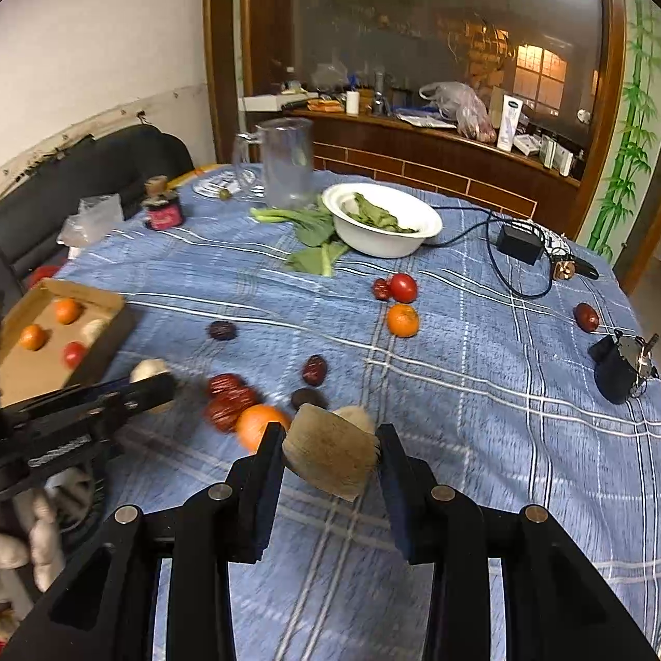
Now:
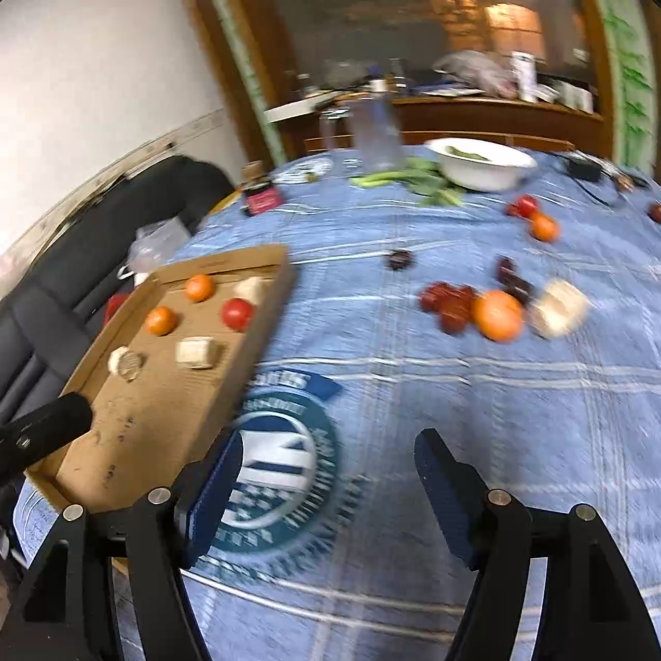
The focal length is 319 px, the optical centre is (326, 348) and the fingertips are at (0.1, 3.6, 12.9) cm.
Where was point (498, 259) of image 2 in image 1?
[311, 356]
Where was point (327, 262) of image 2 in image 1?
[170, 312]
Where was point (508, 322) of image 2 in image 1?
[254, 441]
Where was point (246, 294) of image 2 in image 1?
[87, 338]
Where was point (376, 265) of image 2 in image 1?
[204, 329]
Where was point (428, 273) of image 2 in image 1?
[240, 352]
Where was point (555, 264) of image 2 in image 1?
[378, 372]
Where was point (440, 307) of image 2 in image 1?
[215, 404]
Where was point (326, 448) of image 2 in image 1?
[100, 496]
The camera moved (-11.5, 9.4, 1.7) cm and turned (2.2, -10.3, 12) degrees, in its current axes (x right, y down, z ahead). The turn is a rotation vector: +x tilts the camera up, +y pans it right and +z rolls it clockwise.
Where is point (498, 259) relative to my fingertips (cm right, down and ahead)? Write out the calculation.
Same point in image 1: (311, 356)
Lens distortion: too large to triangulate
Depth: about 24.8 cm
Right of the camera: about 15.4 cm
Down from the camera: about -8.0 cm
Offset = (right, down, depth) - fingertips = (15.4, -8.0, 24.8) - (0.1, 3.6, 12.9) = (15.3, -11.6, 11.9) cm
Between the fingers? no
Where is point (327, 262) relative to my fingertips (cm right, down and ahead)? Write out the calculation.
Same point in image 1: (170, 312)
Lens distortion: too large to triangulate
Depth: about 32.7 cm
Right of the camera: about 0.1 cm
Down from the camera: about -9.1 cm
Offset = (right, down, depth) - fingertips = (0.1, -9.1, 32.7) - (0.1, 3.6, 12.9) = (0.0, -12.7, 19.8) cm
Between the fingers? no
